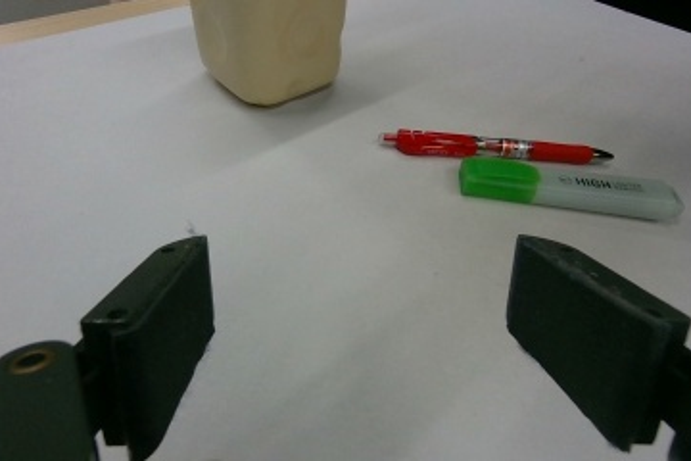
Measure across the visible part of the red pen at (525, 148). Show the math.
Actual size ≈ 14.7 cm
Endpoints: (380, 140), (610, 154)
Size in the image = √((610 − 380)² + (154 − 140)²) = 230 px
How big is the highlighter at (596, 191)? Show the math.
Actual size ≈ 12.2 cm
Endpoints: (459, 174), (682, 203)
Size in the image = √((682 − 459)² + (203 − 174)²) = 225 px
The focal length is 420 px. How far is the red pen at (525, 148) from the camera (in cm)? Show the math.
Distance from the camera = focal length × actual size / size in the image = 420 × 14.7 / 230 = 26.8 cm
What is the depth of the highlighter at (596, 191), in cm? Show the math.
Distance from the camera = focal length × actual size / size in the image = 420 × 12.2 / 225 = 22.8 cm
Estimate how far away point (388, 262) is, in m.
0.206
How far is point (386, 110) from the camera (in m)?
0.298
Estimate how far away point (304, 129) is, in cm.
27.6
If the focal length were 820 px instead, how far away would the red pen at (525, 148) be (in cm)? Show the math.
Distance from the camera = focal length × actual size / size in the image = 820 × 14.7 / 230 = 52.4 cm
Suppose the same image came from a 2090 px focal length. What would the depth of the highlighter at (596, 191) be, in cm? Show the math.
Distance from the camera = focal length × actual size / size in the image = 2090 × 12.2 / 225 = 113.3 cm
